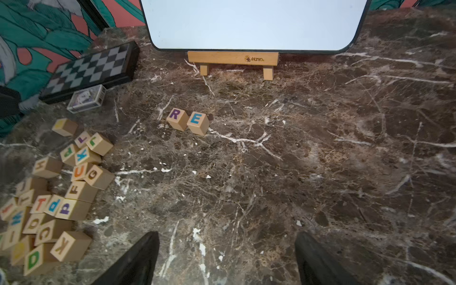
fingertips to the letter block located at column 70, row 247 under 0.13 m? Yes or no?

No.

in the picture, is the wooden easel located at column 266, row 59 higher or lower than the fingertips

Higher.

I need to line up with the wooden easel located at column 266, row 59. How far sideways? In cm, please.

7.5 cm right.

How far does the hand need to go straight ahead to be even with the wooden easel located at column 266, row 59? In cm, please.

27.8 cm.

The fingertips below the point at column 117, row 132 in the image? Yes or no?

Yes.

